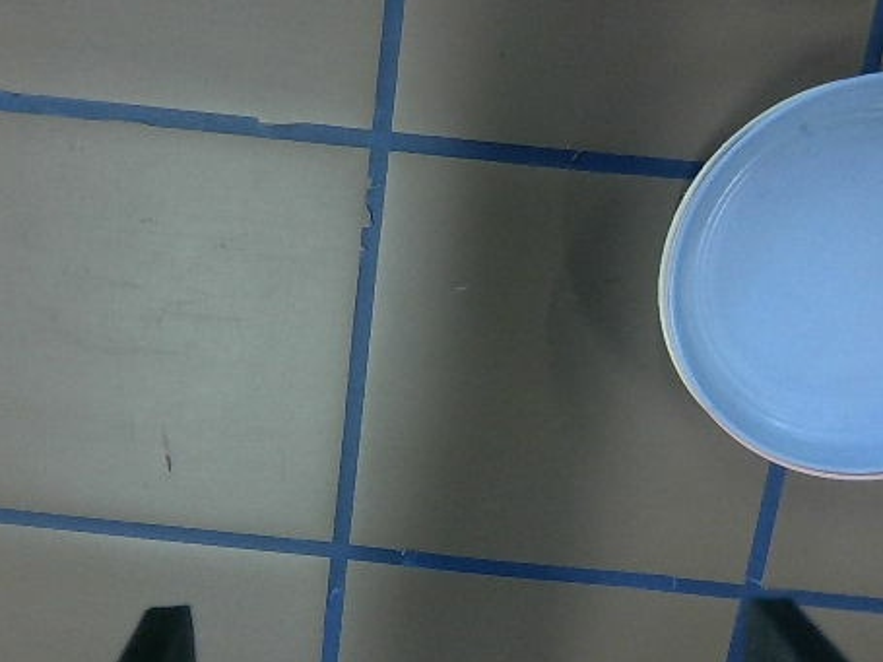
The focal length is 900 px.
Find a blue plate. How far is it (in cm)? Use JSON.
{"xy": [835, 270], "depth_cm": 47.3}
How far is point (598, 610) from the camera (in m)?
0.534
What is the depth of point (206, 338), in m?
0.500
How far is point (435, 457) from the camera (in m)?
0.513
